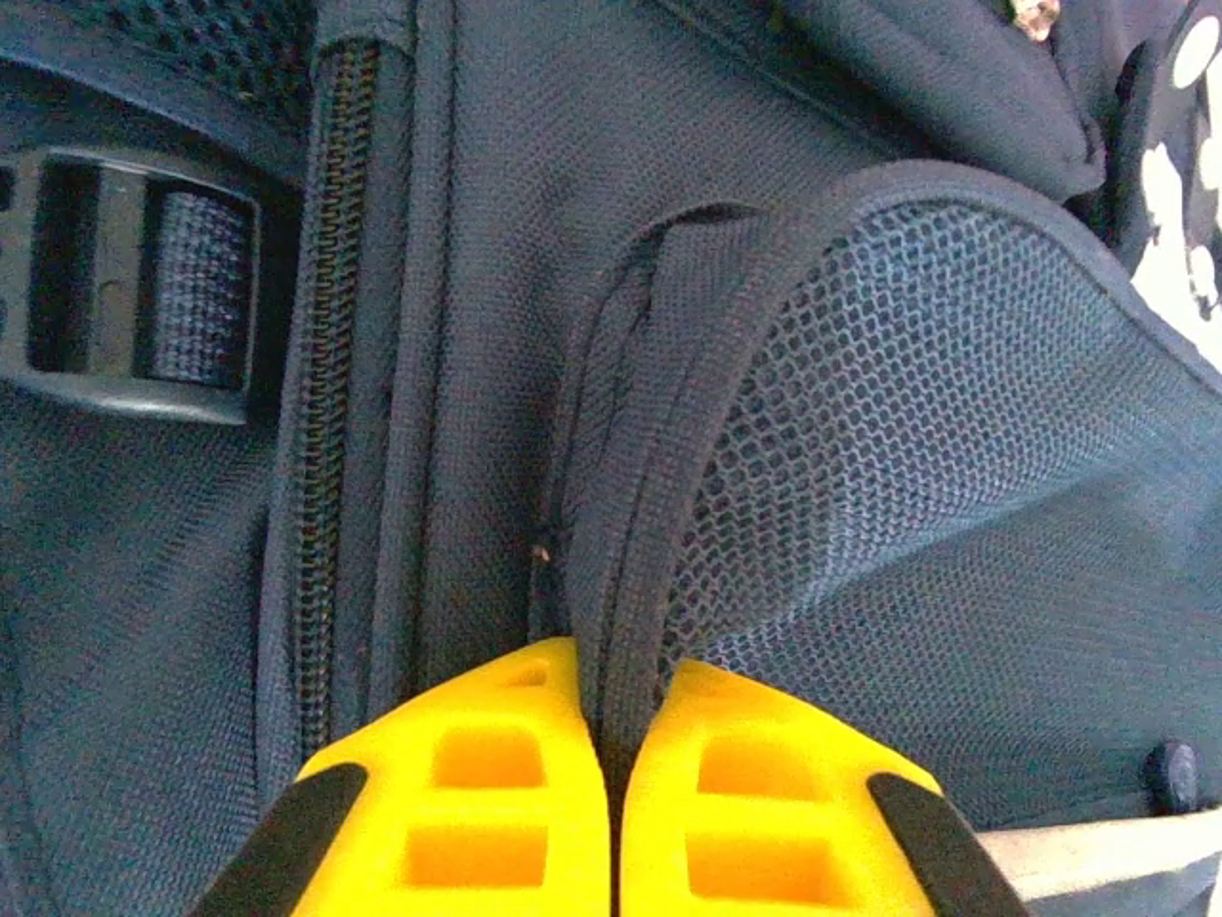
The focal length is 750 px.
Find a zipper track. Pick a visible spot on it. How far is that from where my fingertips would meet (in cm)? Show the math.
Where the fingertips would meet: at (615, 688), depth: about 9.5 cm
Zipper track: at (329, 304), depth: about 8.9 cm
Ahead = object depth - fingertip depth = 8.9 - 9.5 = -0.6 cm
Right of the fingertips: about -3.4 cm
Down from the fingertips: about -4.8 cm
Total distance = sqrt(ahead^2 + right^2 + down^2) = sqrt((-0.6)^2 + (-3.4)^2 + (-4.8)^2) = 5.9 cm
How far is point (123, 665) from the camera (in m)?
0.094
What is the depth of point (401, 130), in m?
0.091
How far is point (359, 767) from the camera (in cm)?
6.4
